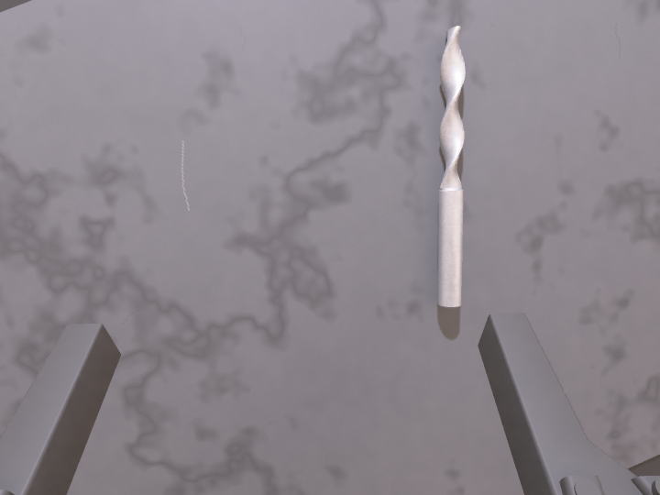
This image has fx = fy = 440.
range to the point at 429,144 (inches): 6.8
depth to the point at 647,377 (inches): 7.8
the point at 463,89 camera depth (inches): 6.7
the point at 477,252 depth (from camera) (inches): 7.1
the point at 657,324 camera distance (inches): 7.6
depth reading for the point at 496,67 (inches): 6.7
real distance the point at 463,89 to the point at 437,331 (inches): 3.9
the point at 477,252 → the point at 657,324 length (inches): 3.6
